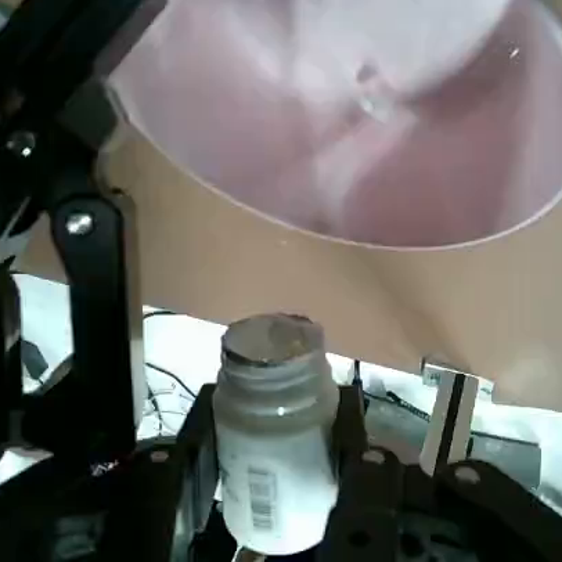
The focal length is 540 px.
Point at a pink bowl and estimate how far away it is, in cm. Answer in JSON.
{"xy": [341, 67], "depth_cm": 23.8}
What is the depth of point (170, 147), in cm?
21.6
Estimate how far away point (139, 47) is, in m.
0.189
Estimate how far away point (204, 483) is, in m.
0.120
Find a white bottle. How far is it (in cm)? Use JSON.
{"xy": [276, 399], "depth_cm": 12.4}
